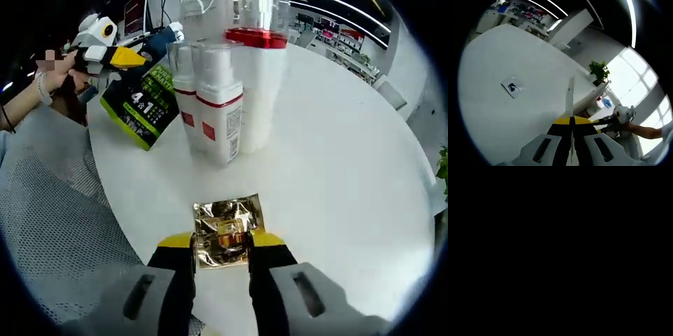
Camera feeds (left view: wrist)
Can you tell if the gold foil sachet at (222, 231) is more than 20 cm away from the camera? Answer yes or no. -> no
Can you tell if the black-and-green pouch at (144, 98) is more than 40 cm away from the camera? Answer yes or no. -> no
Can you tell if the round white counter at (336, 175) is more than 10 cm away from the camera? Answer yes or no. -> yes
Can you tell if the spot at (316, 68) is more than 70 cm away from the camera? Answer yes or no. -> no
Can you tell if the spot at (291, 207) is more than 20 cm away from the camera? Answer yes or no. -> no
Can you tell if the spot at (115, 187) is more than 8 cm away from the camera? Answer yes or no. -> yes
